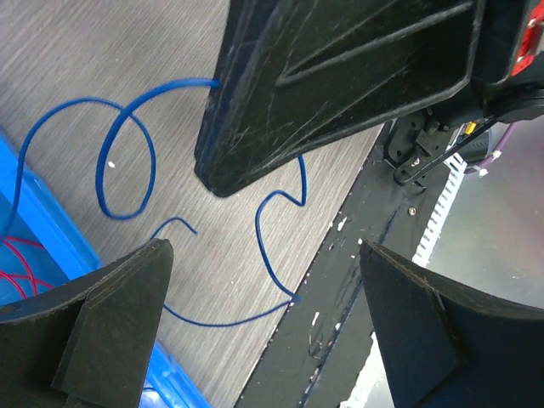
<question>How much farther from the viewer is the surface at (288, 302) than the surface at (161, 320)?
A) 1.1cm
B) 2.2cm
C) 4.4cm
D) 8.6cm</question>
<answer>C</answer>
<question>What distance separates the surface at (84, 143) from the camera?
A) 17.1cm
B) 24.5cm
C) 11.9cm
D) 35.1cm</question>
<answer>B</answer>
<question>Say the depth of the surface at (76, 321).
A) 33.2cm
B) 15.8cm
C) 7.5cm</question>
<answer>C</answer>
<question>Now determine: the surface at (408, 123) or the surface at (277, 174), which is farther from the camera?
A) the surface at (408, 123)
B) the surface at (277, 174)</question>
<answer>A</answer>
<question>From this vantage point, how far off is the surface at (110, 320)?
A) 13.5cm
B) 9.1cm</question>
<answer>B</answer>
